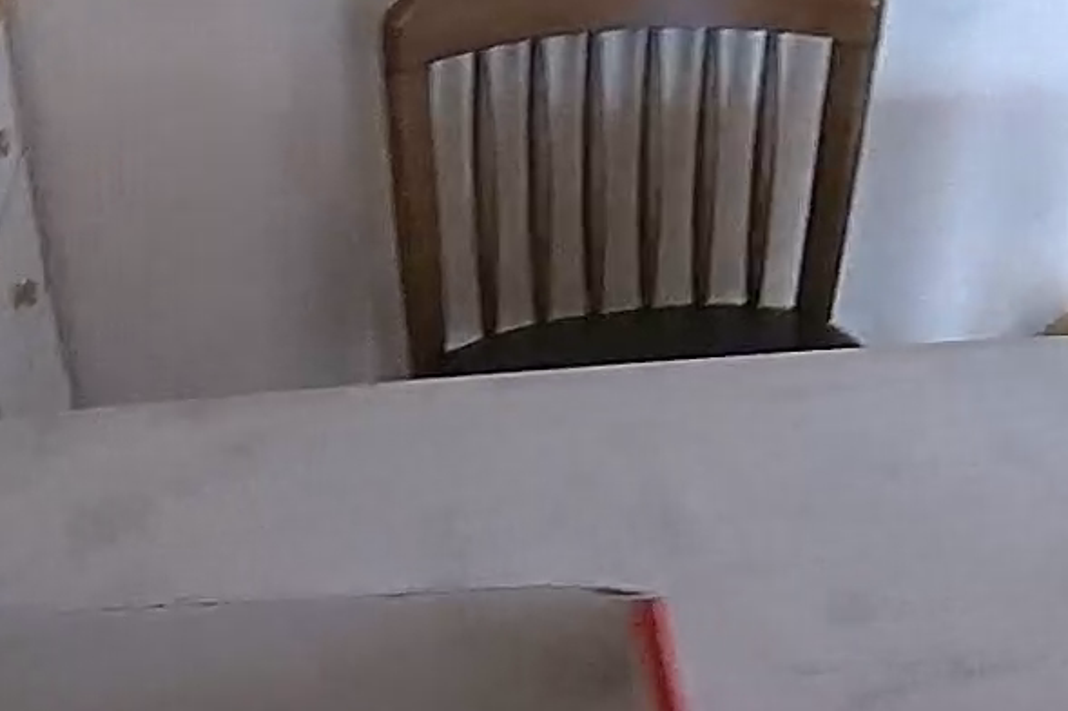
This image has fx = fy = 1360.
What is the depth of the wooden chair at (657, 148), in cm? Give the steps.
Physical size: about 43.6 cm
Endpoints: (390, 168), (865, 134)
Apparent size = sqrt((865 - 390)^2 + (168 - 134)^2) = 476 px
Depth = focal length * physical size / apparent size = 1360 * 43.6 / 476 = 124.6 cm
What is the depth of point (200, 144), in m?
1.186
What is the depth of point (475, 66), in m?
1.136
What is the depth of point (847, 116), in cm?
122.2
